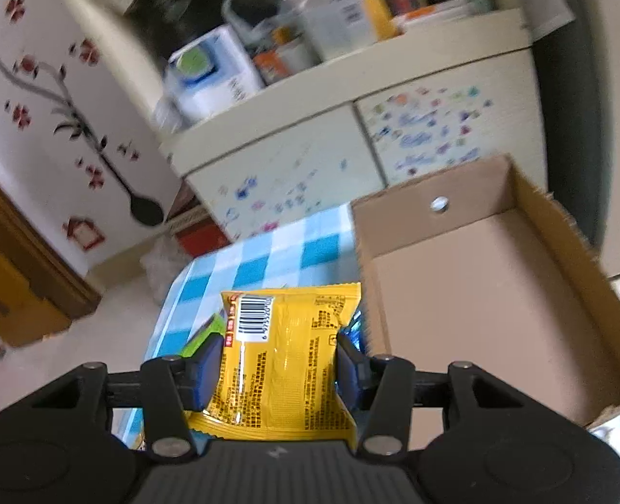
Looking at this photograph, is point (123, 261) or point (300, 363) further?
point (123, 261)

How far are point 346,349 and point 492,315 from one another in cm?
22.7

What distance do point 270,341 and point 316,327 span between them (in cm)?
1.7

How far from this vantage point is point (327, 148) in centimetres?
46.8

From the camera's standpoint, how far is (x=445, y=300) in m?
0.322

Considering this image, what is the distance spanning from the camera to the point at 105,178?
1.030 metres

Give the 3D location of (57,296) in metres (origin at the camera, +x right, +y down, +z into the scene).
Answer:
(-1.022, 0.180, 1.195)

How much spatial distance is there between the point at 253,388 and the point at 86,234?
1349 millimetres

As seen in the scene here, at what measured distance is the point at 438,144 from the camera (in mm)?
454

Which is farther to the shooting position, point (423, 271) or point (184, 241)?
point (184, 241)

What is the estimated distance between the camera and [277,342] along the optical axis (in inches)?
5.04

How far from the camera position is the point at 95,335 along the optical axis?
112.8 cm

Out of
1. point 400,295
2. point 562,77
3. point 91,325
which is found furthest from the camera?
point 91,325

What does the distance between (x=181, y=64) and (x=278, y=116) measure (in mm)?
155

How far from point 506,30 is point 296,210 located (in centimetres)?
39.9

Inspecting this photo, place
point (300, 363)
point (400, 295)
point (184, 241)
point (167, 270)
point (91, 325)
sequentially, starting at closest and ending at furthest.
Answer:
point (300, 363), point (400, 295), point (184, 241), point (167, 270), point (91, 325)

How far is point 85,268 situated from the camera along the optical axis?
1266 millimetres

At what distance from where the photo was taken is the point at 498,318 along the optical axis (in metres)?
0.281

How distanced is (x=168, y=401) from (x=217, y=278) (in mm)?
480

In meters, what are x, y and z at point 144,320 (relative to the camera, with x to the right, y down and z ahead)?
(-0.529, 0.219, 1.055)

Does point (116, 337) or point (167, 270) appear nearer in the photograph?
point (167, 270)

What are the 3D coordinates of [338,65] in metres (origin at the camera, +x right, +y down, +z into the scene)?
(0.039, -0.224, 0.393)

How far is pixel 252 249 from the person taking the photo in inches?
21.66
